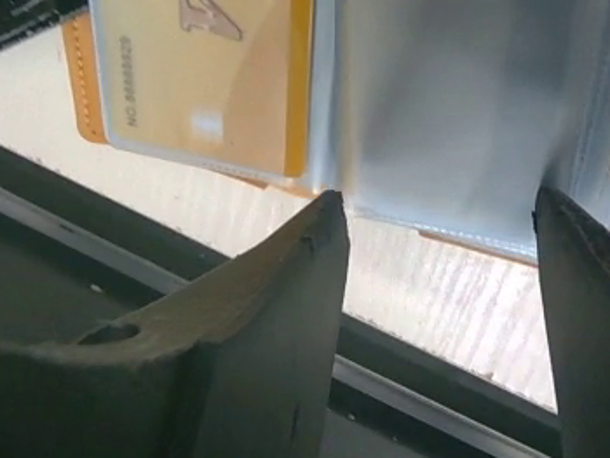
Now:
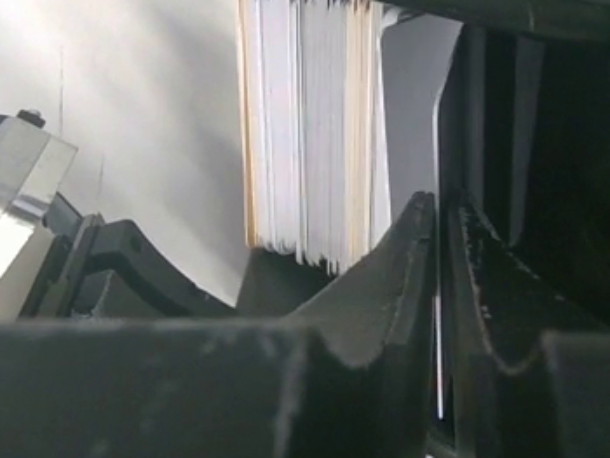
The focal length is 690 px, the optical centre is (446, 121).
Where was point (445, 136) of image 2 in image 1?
moved
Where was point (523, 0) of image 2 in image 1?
moved
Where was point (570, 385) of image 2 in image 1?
on the gripper
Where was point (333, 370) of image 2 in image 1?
on the gripper
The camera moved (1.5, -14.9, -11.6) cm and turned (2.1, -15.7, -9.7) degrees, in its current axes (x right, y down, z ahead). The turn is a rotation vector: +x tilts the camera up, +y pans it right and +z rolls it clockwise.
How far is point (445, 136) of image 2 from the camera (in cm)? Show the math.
Same point in image 1: it moved, so can't triangulate
Depth by eye ≈ 15.6 cm
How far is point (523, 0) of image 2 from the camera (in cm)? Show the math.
Same point in image 1: it moved, so can't triangulate
Depth by eye ≈ 11.6 cm
